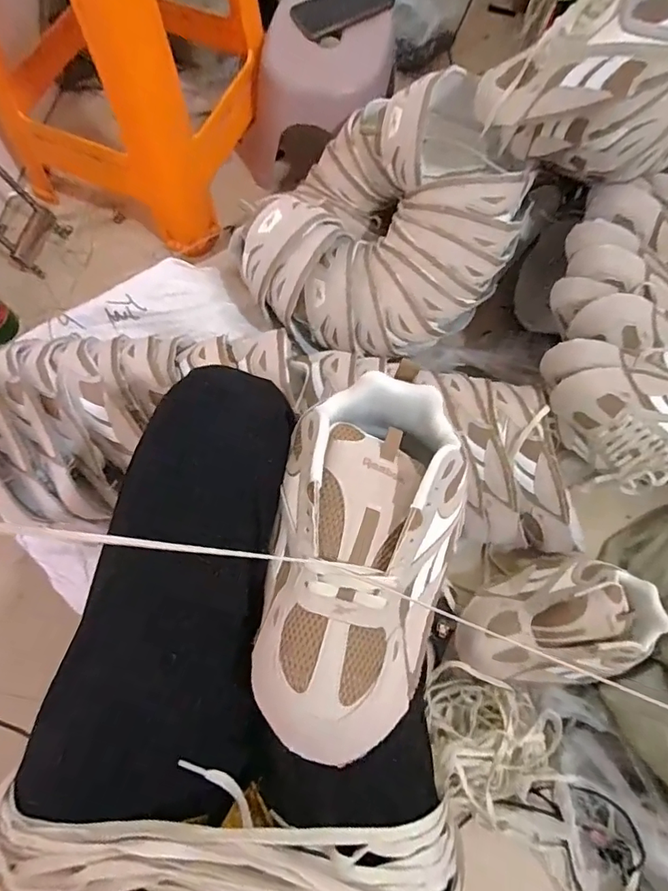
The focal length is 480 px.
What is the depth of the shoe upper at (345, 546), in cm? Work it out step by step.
Opposite edges: (401, 381), (311, 763)
Real size ≈ 26.0 cm
Apparent size = sqrt((401 - 311)^2 + (763 - 381)^2) = 392 px
Depth = focal length * real size / apparent size = 480 * 26.0 / 392 = 31.8 cm
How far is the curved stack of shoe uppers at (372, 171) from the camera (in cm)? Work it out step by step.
Opposite edges: (476, 80), (256, 303)
Real size ≈ 44.0 cm
Apparent size = sqrt((476 - 256)^2 + (303 - 80)^2) = 313 px
Depth = focal length * real size / apparent size = 480 * 44.0 / 313 = 67.5 cm
